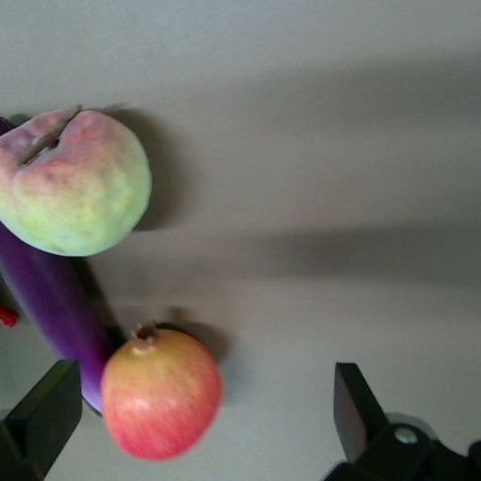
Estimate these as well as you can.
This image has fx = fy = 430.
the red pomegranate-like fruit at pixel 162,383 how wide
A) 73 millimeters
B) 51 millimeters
A

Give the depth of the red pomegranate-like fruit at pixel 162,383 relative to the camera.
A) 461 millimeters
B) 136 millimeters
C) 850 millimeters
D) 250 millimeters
D

